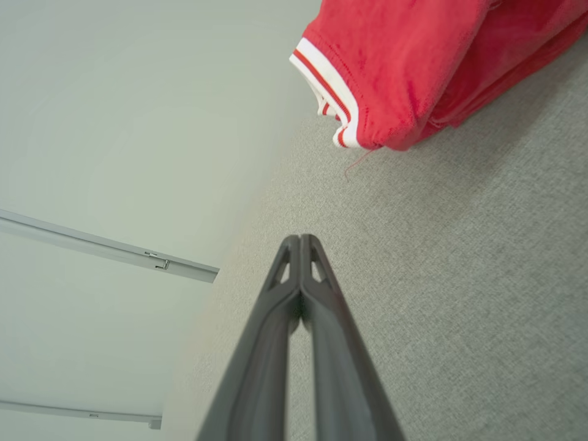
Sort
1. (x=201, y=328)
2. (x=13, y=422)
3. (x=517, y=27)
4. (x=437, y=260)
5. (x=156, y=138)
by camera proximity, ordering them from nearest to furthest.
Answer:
(x=517, y=27) → (x=437, y=260) → (x=201, y=328) → (x=156, y=138) → (x=13, y=422)

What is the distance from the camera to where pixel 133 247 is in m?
0.825

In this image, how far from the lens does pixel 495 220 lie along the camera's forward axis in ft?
0.447

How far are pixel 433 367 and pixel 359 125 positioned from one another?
12.2 centimetres

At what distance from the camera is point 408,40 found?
11.9 cm

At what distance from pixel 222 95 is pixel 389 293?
0.627m

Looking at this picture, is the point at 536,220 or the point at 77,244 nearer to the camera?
the point at 536,220

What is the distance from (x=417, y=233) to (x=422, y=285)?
28 mm

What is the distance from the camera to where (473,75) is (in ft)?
0.441

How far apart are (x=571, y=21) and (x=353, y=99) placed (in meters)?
0.092

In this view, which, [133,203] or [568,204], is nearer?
[568,204]

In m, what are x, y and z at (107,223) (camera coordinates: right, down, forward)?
(-0.471, 0.009, 0.754)

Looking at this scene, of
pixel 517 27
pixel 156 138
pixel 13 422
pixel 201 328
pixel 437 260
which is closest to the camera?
pixel 517 27

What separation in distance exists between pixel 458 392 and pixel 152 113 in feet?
2.331

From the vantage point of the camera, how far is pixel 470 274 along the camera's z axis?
14.2 cm

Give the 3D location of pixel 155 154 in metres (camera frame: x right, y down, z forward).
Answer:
(-0.323, -0.155, 0.699)

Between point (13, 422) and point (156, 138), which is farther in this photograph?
point (13, 422)

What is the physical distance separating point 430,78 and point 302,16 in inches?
23.97

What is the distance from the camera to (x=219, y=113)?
2.265 feet

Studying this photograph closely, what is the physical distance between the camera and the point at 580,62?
0.119 m

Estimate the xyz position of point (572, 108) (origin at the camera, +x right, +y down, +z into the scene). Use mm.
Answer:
(113, -45, 119)

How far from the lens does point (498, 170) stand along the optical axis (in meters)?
0.138

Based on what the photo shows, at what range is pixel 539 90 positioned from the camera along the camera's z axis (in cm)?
13.0
